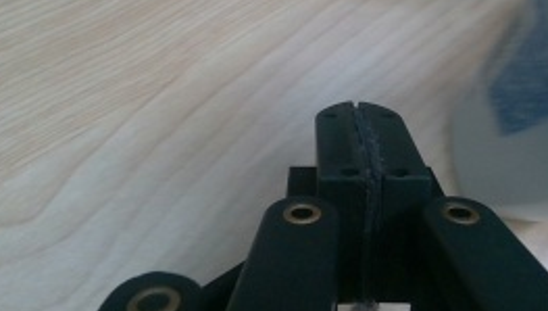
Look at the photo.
Prompt: How far is the surface at (x=449, y=224) from where the picture was taken, in millimetres? Just the number.
Response: 70

Prompt: How far is the surface at (x=169, y=257) from where the picture was taken, in millimetres? Just the number.
Response: 125

Prompt: How far is the surface at (x=34, y=67) from where the picture was taken, in millimetres? Just the number.
Response: 151

Prompt: How far is the surface at (x=67, y=193) from where the picture was taken, in millimetres? Just the number.
Response: 133

Prompt: How far is the surface at (x=490, y=176) from where the picture was taken, in millimetres? Just the number.
Response: 118

Prompt: How far is the surface at (x=73, y=238) from where the picture was taken, in millimetres? Just the number.
Response: 127

Prompt: What's the distance between the surface at (x=403, y=138) and the surface at (x=169, y=257), in millimetres? Just the number.
Response: 71

Prompt: So how far away from us is the surface at (x=403, y=138) in this picture, in millimetres? Just the number.
Response: 91

